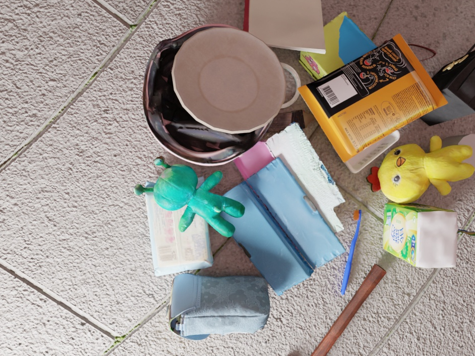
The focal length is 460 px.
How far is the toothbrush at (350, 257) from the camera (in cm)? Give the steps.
Opposite edges: (358, 209), (344, 294)
True size across the line of sight ≈ 18.0 cm
Size in pixels = √((358 − 344)² + (294 − 209)²) = 86 px
Distance = focal length × true size / size in pixels = 460 × 18.0 / 86 = 96.3 cm
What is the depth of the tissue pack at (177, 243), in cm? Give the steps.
Opposite edges: (150, 192), (162, 276)
True size across the line of sight ≈ 16.0 cm
Size in pixels = √((162 − 150)² + (276 − 192)²) = 85 px
Distance = focal length × true size / size in pixels = 460 × 16.0 / 85 = 86.6 cm
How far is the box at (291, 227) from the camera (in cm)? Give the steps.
Opposite edges: (245, 180), (311, 275)
True size across the line of sight ≈ 22.3 cm
Size in pixels = √((311 − 245)² + (275 − 180)²) = 116 px
Distance = focal length × true size / size in pixels = 460 × 22.3 / 116 = 88.4 cm
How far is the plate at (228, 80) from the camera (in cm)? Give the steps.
Opposite edges: (172, 82), (286, 82)
True size across the line of sight ≈ 18.9 cm
Size in pixels = 286 − 172 = 114 px
Distance = focal length × true size / size in pixels = 460 × 18.9 / 114 = 76.3 cm
